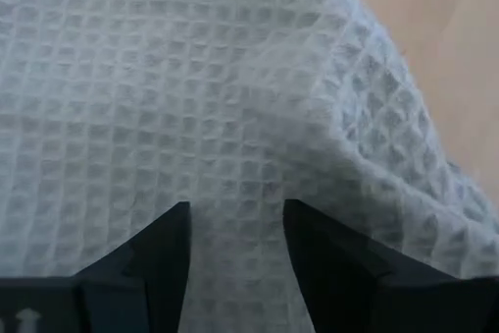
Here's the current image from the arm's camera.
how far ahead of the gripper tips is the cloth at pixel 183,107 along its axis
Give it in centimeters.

1.7 centimetres

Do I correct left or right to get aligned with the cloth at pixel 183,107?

left

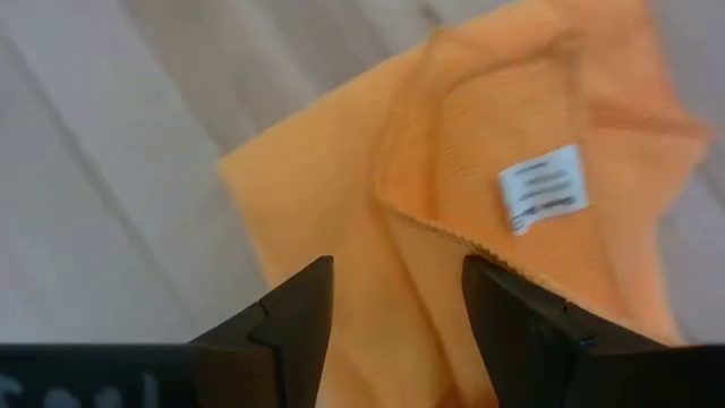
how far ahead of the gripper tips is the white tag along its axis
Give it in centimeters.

1.8 centimetres

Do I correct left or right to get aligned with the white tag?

right

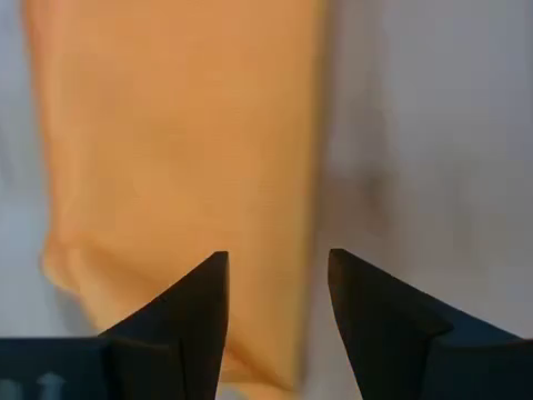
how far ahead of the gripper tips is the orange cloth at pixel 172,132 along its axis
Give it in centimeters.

7.1 centimetres

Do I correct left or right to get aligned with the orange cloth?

left

